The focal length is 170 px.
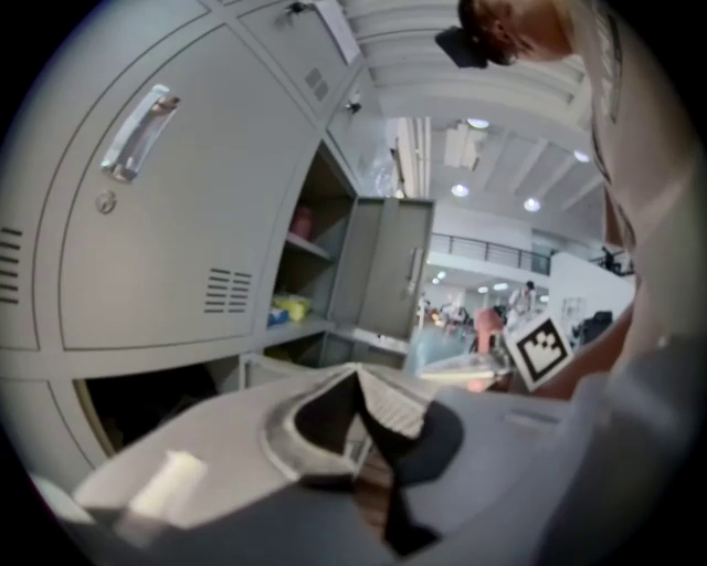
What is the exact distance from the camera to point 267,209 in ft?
0.766

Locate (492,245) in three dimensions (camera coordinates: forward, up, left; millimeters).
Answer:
(5319, 1449, -5291)

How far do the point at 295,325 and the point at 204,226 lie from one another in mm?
282

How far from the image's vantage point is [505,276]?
199.87 inches

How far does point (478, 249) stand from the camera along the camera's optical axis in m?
5.466

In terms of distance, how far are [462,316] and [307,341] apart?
5.736 metres

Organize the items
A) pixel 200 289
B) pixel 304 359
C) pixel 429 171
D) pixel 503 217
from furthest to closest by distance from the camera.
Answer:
pixel 503 217, pixel 429 171, pixel 304 359, pixel 200 289

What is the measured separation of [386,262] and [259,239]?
0.333 meters

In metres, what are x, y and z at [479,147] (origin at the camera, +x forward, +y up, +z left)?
(2.932, 3.472, -3.171)

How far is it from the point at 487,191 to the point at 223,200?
24.929ft

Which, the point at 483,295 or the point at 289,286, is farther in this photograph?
the point at 483,295

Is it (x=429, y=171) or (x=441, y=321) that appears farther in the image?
(x=441, y=321)

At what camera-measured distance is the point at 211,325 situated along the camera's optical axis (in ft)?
0.599

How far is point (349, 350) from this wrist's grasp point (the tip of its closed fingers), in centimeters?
40.8

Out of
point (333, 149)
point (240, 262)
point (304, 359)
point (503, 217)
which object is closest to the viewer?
point (240, 262)

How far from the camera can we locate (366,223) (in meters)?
0.503

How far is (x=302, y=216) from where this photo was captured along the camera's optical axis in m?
0.497

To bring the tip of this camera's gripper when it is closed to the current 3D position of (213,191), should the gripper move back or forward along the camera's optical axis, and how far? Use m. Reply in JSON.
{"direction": "forward", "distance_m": 0.042}

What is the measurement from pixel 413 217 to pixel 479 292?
6.768 meters

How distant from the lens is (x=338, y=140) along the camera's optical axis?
340 millimetres

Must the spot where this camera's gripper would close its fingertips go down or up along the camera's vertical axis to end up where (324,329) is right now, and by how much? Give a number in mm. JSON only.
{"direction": "down", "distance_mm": 87}

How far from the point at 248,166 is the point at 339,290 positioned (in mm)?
395

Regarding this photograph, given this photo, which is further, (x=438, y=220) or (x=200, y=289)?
(x=438, y=220)

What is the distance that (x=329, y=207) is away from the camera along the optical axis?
586mm

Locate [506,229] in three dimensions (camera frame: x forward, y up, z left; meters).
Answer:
(5.088, 2.141, -5.978)

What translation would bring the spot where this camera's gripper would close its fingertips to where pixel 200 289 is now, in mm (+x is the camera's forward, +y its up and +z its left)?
(54, 46, 203)

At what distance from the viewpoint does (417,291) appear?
0.433 metres
